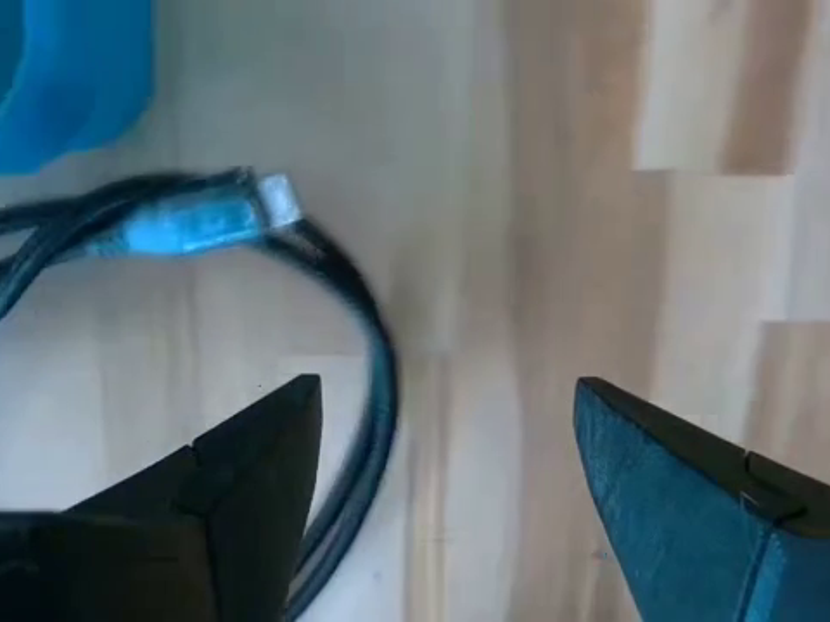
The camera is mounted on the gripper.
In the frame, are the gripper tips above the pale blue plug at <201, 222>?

No.

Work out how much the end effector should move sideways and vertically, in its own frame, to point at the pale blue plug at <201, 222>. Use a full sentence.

The sideways and vertical offset from the gripper's axis to the pale blue plug at <201, 222> is 5.1 centimetres to the left and 3.4 centimetres up.

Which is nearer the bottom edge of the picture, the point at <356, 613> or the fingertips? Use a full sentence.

The point at <356, 613> is nearer the bottom of the picture than the fingertips.

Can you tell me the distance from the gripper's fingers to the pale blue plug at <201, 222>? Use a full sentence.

The gap from the gripper tips to the pale blue plug at <201, 222> is around 6.4 centimetres.

